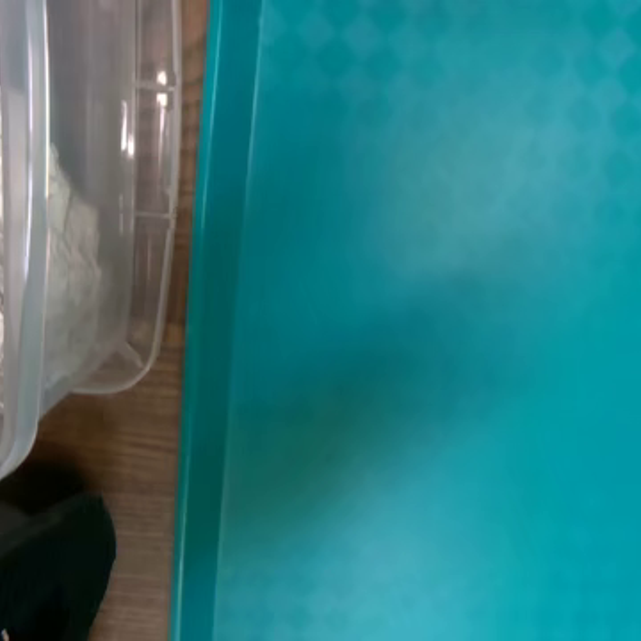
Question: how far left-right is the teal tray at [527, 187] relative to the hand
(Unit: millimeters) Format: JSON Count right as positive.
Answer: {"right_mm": 55}

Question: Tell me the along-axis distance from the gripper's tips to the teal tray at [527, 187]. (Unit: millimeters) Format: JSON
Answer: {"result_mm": 160}

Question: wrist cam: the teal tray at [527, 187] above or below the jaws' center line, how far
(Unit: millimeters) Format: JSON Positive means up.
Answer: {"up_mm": 19}

